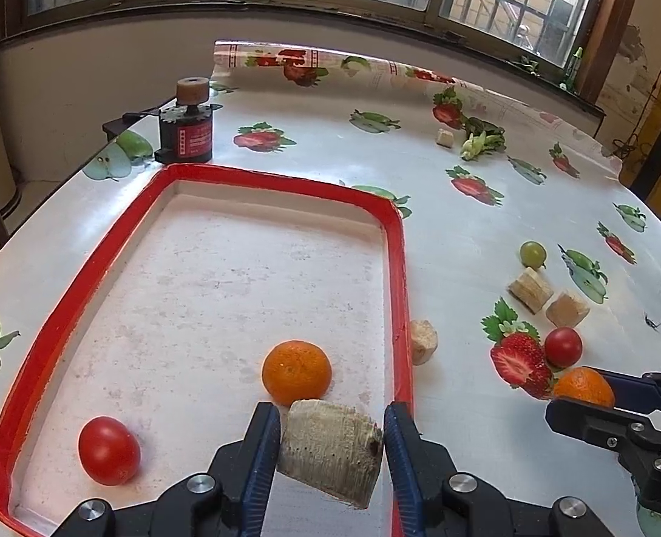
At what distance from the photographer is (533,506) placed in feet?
0.203

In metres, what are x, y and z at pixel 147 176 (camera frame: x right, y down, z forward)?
(-0.184, -0.098, 0.340)

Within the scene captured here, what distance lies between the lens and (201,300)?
23.6 centimetres

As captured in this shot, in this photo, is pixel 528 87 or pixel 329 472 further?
pixel 528 87

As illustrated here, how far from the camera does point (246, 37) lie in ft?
3.846

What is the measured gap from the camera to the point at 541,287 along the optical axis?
0.281 meters

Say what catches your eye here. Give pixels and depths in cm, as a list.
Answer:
- red tray (404, 307): 22.7 cm
- pale corn chunk (331, 452): 9.8 cm
- tomato (108, 451): 13.0 cm

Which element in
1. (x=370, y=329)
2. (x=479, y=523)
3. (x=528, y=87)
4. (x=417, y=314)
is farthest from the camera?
(x=528, y=87)

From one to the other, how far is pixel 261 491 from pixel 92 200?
0.315 m

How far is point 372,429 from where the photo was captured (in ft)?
0.348

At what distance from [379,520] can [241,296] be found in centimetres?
16.3

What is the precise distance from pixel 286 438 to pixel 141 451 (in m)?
0.106

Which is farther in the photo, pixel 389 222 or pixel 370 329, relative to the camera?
pixel 389 222

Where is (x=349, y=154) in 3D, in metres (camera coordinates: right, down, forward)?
(0.022, -0.139, 0.439)

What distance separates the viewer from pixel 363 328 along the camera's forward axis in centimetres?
24.4

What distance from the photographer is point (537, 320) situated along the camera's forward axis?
285mm

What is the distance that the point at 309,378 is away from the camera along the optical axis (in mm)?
180

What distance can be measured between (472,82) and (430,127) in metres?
0.863
